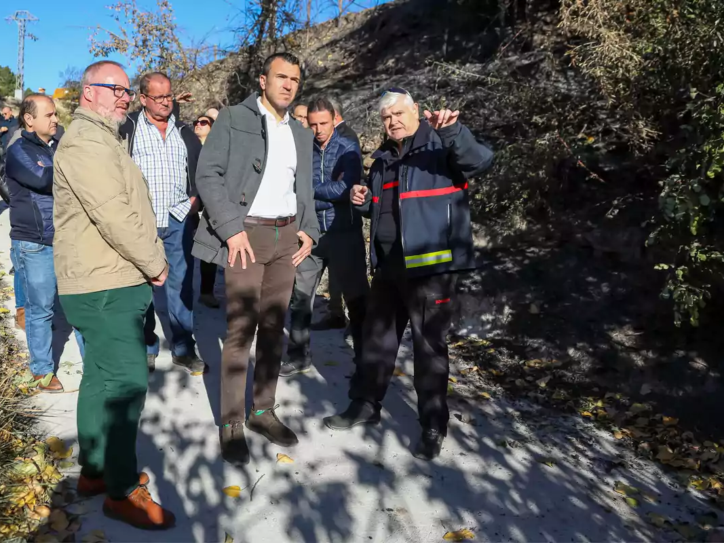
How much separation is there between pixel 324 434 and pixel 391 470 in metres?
0.58

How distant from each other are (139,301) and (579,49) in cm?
534

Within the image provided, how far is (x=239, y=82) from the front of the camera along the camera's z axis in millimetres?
13670

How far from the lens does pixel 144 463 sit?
3.45 m

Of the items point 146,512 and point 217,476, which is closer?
point 146,512

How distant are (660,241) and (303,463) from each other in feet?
10.7

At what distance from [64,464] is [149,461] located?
0.46 meters

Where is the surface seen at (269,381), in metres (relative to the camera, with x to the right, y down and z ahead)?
(-0.58, 0.68, 3.70)

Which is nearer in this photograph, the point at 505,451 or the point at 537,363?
the point at 505,451

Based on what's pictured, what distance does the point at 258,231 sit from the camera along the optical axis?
344cm

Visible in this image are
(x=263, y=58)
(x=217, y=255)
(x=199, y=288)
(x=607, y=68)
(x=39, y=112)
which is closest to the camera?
(x=217, y=255)

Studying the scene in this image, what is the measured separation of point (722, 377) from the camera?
192 inches

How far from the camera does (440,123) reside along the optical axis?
129 inches

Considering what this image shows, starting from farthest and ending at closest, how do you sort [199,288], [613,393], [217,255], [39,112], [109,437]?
[199,288]
[613,393]
[39,112]
[217,255]
[109,437]

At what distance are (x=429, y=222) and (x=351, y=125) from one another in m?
6.85

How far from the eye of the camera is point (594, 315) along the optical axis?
5.97 m

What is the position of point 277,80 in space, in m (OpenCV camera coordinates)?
(-0.47, -1.07, 3.32)

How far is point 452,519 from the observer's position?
10.3 feet

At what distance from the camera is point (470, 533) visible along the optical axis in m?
3.01

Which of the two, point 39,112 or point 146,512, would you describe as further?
point 39,112

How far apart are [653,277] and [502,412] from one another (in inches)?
103

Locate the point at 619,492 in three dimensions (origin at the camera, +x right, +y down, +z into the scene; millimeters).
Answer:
(1509, 1296, 3489)

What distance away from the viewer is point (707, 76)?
5.20m
